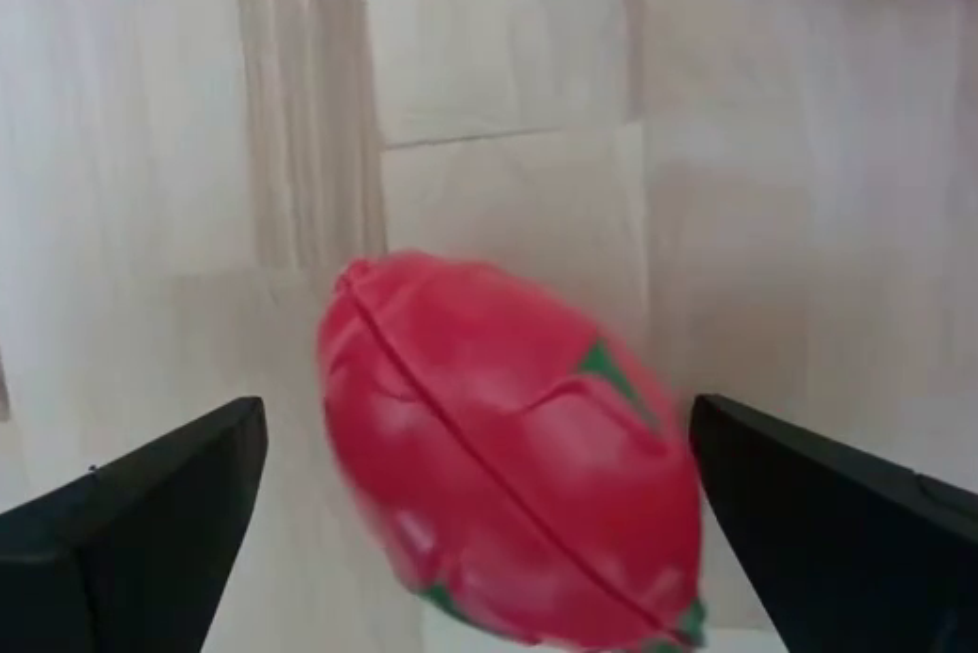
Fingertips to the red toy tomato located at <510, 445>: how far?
3.5 cm
